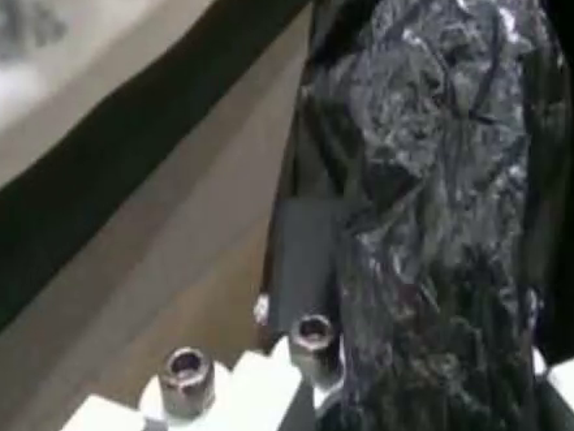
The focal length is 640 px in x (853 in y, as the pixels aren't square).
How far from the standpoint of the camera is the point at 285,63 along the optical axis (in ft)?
1.715

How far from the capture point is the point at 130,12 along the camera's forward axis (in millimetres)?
249

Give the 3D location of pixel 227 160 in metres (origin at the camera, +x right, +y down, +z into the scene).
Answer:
(-0.048, -0.034, 0.519)

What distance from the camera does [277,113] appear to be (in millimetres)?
548

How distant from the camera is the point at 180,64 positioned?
0.380m

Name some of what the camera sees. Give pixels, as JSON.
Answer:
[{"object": "crinkled liner", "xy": [443, 129]}]

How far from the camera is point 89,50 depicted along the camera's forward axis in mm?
238

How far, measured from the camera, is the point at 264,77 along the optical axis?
51.4cm

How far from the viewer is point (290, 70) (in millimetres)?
531

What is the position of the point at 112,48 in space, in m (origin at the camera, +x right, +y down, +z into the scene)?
(-0.070, -0.051, 0.257)

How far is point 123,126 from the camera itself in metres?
0.367
